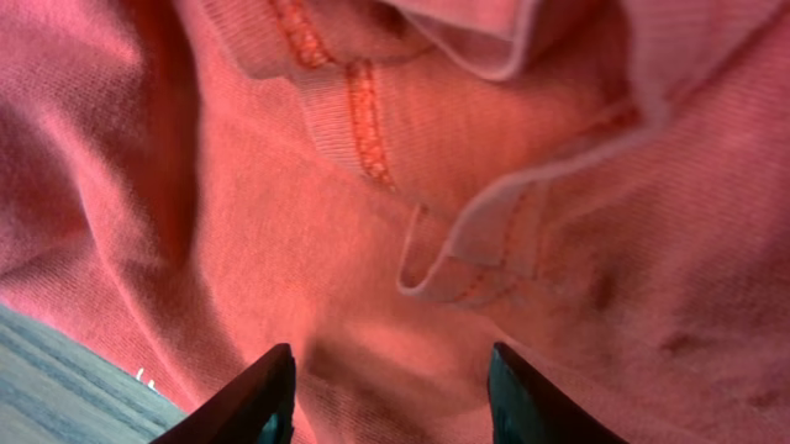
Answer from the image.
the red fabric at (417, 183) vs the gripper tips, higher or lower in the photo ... higher
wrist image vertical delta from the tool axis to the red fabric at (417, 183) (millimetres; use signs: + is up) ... +40
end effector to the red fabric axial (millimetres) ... 15
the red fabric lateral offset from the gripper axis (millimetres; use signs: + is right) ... +6
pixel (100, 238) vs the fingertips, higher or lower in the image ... higher
